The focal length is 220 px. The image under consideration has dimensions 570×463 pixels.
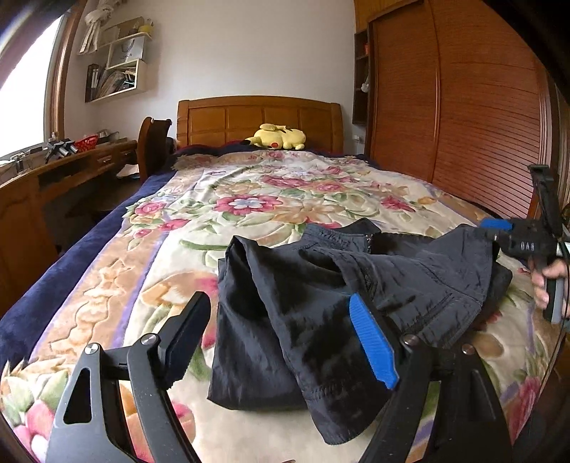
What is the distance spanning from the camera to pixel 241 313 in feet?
0.580

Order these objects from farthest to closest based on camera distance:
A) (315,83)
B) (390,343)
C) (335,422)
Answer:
(315,83) → (335,422) → (390,343)

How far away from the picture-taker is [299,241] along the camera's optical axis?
42.0 cm

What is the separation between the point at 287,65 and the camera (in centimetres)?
144.6

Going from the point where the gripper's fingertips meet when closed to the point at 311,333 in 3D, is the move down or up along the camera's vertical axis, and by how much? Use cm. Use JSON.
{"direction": "down", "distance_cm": 3.1}

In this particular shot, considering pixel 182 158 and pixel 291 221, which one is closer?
pixel 291 221

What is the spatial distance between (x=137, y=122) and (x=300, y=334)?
2.051 meters

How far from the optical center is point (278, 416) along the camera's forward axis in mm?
157

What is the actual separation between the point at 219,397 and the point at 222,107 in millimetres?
1822

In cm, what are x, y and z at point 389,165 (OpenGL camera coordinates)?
(77.8, 52.2, -135.3)

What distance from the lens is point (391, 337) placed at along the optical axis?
7.1 cm

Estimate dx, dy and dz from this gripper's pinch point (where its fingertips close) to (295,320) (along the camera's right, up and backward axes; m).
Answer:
(0.012, -0.023, -0.020)

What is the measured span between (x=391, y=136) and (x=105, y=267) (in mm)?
1655

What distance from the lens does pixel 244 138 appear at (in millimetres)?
1596

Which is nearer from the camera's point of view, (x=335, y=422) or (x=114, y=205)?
(x=335, y=422)

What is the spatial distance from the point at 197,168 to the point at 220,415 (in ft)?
3.962

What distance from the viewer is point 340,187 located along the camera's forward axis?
848mm

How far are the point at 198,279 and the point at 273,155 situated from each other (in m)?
1.246

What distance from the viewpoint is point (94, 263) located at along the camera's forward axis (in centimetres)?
33.3

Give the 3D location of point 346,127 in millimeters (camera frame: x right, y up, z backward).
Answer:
(627, 1044, -1788)

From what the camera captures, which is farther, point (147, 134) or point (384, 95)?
point (384, 95)

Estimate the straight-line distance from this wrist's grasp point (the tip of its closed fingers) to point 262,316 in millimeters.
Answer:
59

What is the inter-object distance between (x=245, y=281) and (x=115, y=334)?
206mm

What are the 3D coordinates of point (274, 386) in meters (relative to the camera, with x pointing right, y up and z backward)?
(-0.004, -0.113, -0.143)

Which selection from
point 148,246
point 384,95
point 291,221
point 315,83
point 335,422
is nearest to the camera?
point 335,422

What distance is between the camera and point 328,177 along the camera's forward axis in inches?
40.50

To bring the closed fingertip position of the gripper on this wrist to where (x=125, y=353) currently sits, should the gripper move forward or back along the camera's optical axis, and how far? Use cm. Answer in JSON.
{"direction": "back", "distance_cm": 7.0}
